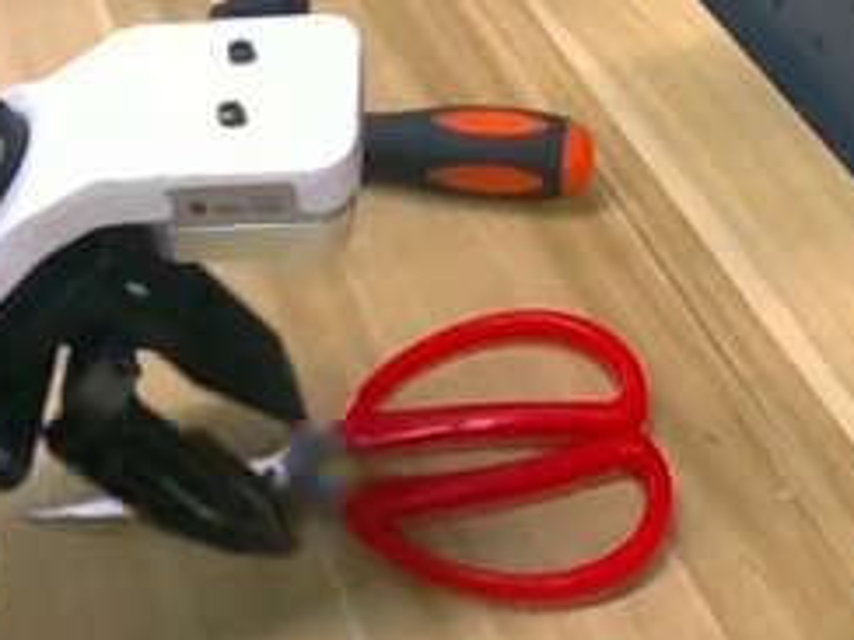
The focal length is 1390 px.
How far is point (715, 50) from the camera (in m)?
0.44
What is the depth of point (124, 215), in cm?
26.6
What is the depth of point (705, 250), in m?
0.39
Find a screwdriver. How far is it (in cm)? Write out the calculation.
Position in the image: (442, 148)
Edges: (479, 106), (479, 194)
Apparent size = 194 - 106 = 88 px
Real size ~ 2.5 cm
Distance from the camera = focal length * real size / apparent size = 1390 * 2.5 / 88 = 39.5 cm
